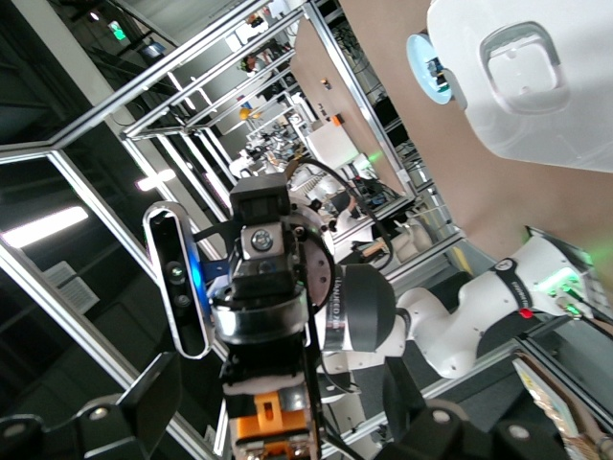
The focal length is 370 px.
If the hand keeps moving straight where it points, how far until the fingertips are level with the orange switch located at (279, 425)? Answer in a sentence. To be level with the orange switch located at (279, 425), the gripper must still advance 7.6 centimeters.
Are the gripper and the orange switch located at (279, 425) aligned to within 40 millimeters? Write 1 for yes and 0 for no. 0
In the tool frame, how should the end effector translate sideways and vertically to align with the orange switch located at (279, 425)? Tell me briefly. The gripper should go 0.8 centimeters left and 8.1 centimeters down.
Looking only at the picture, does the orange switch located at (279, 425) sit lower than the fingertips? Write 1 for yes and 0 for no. 1.
